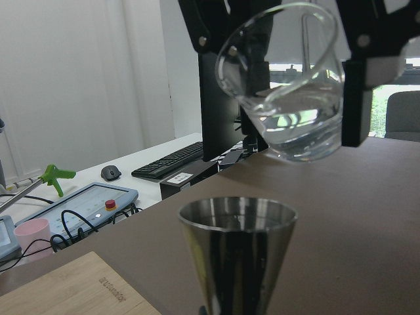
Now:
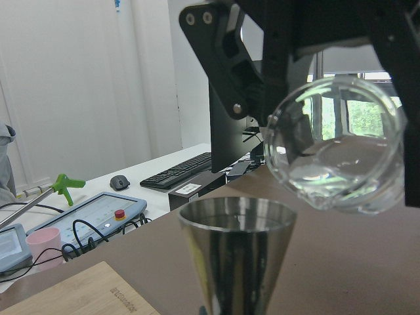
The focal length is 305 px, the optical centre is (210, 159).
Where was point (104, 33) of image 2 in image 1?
[93, 21]
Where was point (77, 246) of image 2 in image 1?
[67, 237]
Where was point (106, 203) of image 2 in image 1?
[97, 194]
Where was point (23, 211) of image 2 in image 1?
[11, 203]
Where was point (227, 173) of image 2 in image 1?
[219, 162]
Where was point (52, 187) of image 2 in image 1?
[41, 178]
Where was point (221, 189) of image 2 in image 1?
[213, 178]
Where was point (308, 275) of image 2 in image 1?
[299, 262]
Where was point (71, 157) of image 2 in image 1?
[62, 148]
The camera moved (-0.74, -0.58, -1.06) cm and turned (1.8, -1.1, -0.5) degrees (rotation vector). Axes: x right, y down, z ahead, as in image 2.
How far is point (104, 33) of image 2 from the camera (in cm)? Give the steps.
Same point in image 1: (93, 21)
Lens distortion: small
Without the rotation = (93, 21) rotated by (-1.8, 1.1, 0.5) degrees = (102, 32)
Shift in x = 102 - 104 = -2 px, too small to triangulate
Estimated depth ~ 253.7 cm
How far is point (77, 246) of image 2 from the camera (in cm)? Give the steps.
Same point in image 1: (67, 237)
Lens distortion: small
Without the rotation = (67, 237) rotated by (-1.8, 1.1, 0.5) degrees = (72, 245)
Shift in x = 72 - 77 = -5 px, too small to triangulate
Estimated depth ~ 76.9 cm
